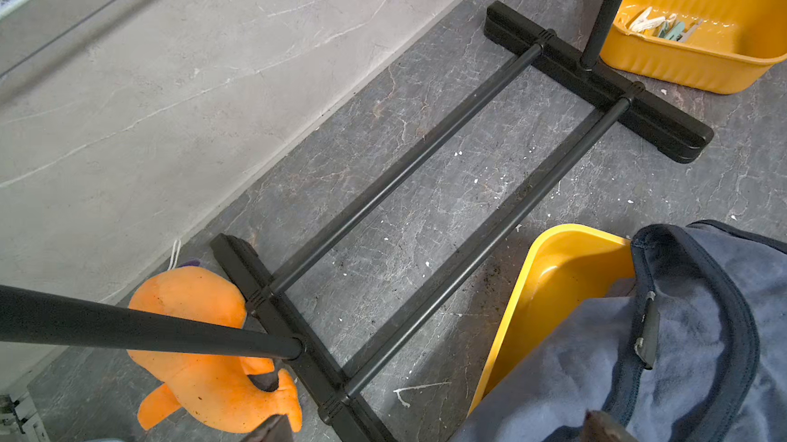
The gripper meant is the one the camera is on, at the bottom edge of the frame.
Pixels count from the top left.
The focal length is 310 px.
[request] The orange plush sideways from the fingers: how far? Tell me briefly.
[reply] Maybe 9.7 inches to the left.
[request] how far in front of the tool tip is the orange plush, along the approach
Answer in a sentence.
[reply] The orange plush is 6.9 inches ahead.
